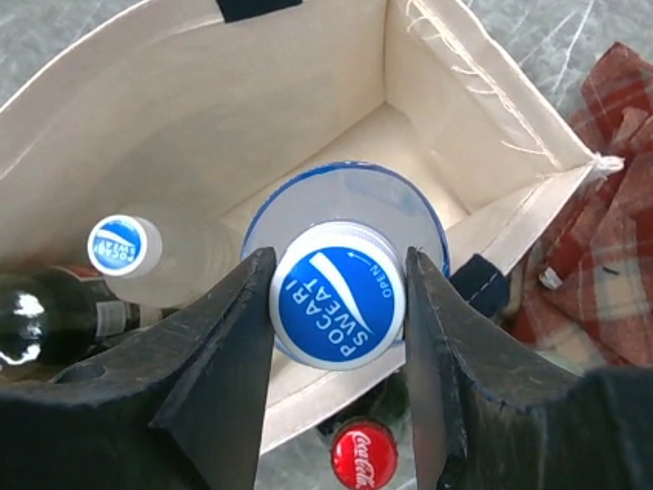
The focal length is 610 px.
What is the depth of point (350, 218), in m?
0.163
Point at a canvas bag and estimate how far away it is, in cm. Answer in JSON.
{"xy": [276, 67], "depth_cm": 33.6}
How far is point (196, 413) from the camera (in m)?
0.078
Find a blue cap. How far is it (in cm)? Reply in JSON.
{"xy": [338, 284], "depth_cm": 12.8}
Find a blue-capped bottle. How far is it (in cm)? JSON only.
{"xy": [159, 256], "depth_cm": 30.6}
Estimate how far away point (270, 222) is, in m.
0.171
